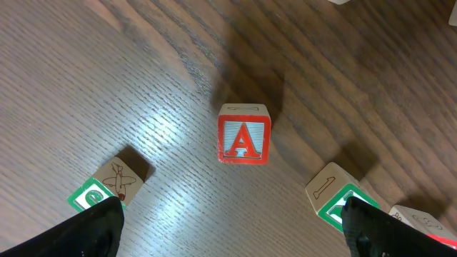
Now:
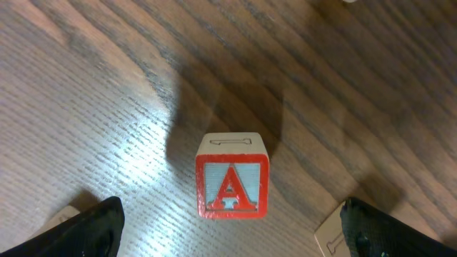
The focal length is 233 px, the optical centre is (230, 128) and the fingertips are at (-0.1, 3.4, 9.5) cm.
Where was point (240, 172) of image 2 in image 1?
[249, 129]
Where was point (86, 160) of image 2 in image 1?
[131, 121]
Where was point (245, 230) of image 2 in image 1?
[250, 182]
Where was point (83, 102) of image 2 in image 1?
[131, 76]
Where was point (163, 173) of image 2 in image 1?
[189, 134]
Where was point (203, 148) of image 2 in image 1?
[223, 111]
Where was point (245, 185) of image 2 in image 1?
[252, 139]
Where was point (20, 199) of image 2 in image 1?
[80, 150]
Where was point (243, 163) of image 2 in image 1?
[252, 122]
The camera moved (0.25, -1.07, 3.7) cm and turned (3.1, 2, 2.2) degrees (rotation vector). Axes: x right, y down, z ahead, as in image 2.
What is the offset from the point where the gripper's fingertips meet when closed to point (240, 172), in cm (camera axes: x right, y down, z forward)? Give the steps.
Match in image 1: (249, 129)
Lens distortion: small
With the camera's turn undone = (249, 129) rotated by (-3.1, -2, -2.2) degrees = (241, 141)
Shift in y = 141 − 172 = -31 px
Pixels from centre = 141 − 128 = 13 px
Depth = (focal length × move down − pixels from centre × move ahead) / shift = (233 × (-1.07) − 13 × 3.7) / (-31) = (-249.31 − 48.1) / (-31) = -297.41 / (-31) = 9.6 cm
Right of the camera = (x − centre x) × depth / focal length = (240 − 230) × 9.6 / 233 = 0.4 cm
Down from the camera = (y − centre y) × depth / focal length = (172 − 128) × 9.6 / 233 = 1.8 cm
Offset = (right, down, depth) − fingertips = (0.4, 1.8, 9.6) − (-0.1, 3.4, 9.5) = (0.5, -1.6, 0.1) cm
Is that point where the fingertips would close? maybe
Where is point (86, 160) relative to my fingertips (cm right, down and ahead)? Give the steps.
Match in image 1: (131, 121)
Lens distortion: small
With the camera's turn undone = (131, 121) rotated by (-3.1, -2, -2.2) degrees = (121, 138)
Shift in x = 121 − 86 = 35 px
Pixels from centre = 121 − 230 = -109 px
Depth = (focal length × move right − pixels from centre × move ahead) / shift = (233 × 0.25 − (-109) × 3.7) / 35 = (58.25 − (-403.3)) / 35 = 461.55 / 35 = 13.2 cm
Right of the camera = (x − centre x) × depth / focal length = (86 − 230) × 13.2 / 233 = -8.2 cm
Down from the camera = (y − centre y) × depth / focal length = (160 − 128) × 13.2 / 233 = 1.8 cm
Offset = (right, down, depth) − fingertips = (-8.2, 1.8, 13.2) − (-0.1, 3.4, 9.5) = (-8.1, -1.6, 3.7) cm
Is that point where the fingertips would close? no
